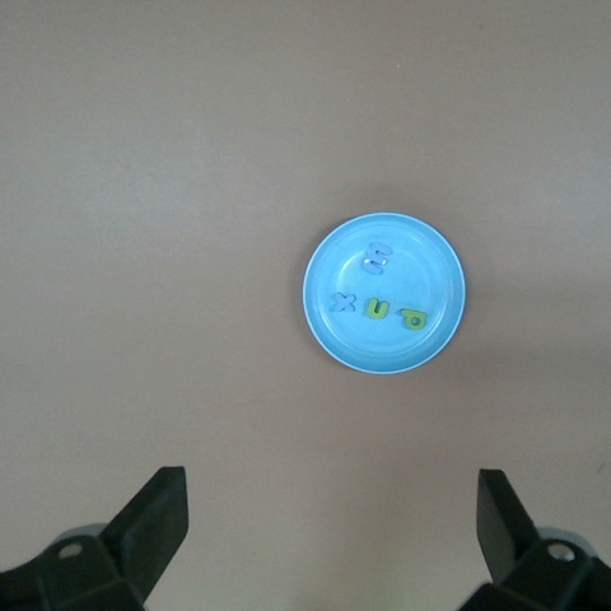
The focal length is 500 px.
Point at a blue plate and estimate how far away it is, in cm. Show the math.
Position in the image: (382, 287)
Endpoints: (303, 293), (465, 293)
Apparent size = 465 - 303 = 162 px
Real size ≈ 20.0 cm
Depth = focal length · real size / apparent size = 500 · 20.0 / 162 = 61.7 cm
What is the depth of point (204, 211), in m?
0.61
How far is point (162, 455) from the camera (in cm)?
64.6
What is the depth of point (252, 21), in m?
0.58
